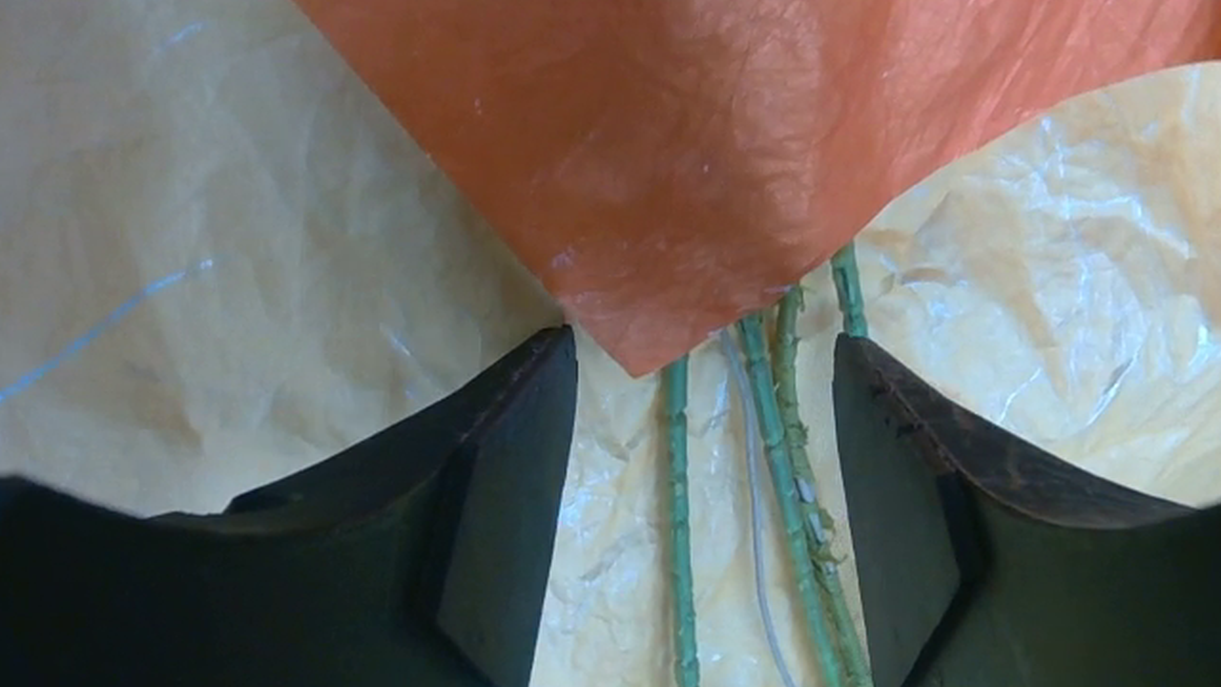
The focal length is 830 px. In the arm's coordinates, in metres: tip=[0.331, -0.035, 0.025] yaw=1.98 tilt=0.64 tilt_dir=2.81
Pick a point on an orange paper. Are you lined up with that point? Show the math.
Orange paper: pixel (695, 2)
Where the gripper would land if it went straight down: (680, 331)
Error right in the picture ≈ 0.004 m
Error up in the picture ≈ 0.060 m
Picture right, in the arm's axes = (cos(yaw), sin(yaw)) = (cos(1.98), sin(1.98)) = (-0.398, 0.917)
Picture up, in the arm's axes = (-sin(yaw), cos(yaw)) = (-0.917, -0.398)
Move = error right · picture right + error up · picture up = 0.004 · (-0.398, 0.917) + 0.060 · (-0.917, -0.398) = (-0.057, -0.020) m
Goal = tip + move = (0.331, -0.035) + (-0.057, -0.020) = (0.274, -0.055) m
Length of the move = √((-0.057)² + (-0.020)²) = 0.060 m
Lined up (within 0.02 m)? 0.060 ≥ 0.02, so no
